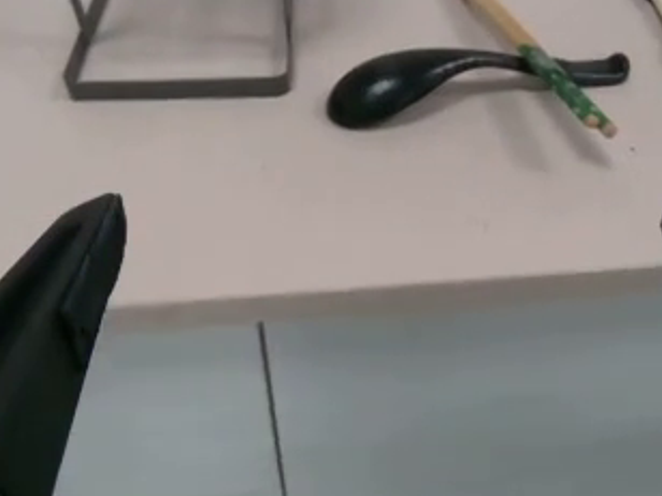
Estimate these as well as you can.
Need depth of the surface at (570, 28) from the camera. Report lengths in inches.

Approx. 16.0 inches

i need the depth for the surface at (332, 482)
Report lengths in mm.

Approx. 441 millimeters

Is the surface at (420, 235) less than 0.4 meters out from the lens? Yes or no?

Yes

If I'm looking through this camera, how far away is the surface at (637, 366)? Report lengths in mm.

Approx. 360 millimeters

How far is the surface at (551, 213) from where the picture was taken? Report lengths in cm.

Approx. 30.0 centimeters

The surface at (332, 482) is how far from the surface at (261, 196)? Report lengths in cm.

Approx. 21.8 centimeters

